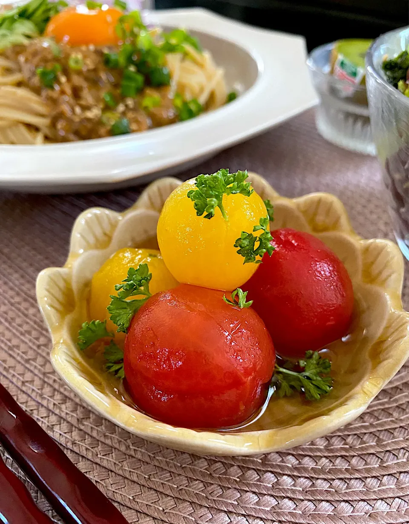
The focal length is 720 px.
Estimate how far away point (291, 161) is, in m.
0.291
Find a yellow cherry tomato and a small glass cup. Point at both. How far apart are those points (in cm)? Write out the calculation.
Yellow cherry tomato: pixel (207, 239), depth: about 16.4 cm
Small glass cup: pixel (340, 106), depth: about 29.6 cm
Gap in the image plane: about 8.1 cm
Depth gap = 29.6 - 16.4 = 13.2 cm
Straight-line distance = sqrt(gap in the image plane^2 + depth gap^2) = sqrt(8.1^2 + 13.2^2) = 15.5 cm
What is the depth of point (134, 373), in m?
0.163
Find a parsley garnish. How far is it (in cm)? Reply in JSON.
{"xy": [127, 290], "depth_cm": 16.9}
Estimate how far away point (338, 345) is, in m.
0.184
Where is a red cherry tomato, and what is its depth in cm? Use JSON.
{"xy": [197, 359], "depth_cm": 15.7}
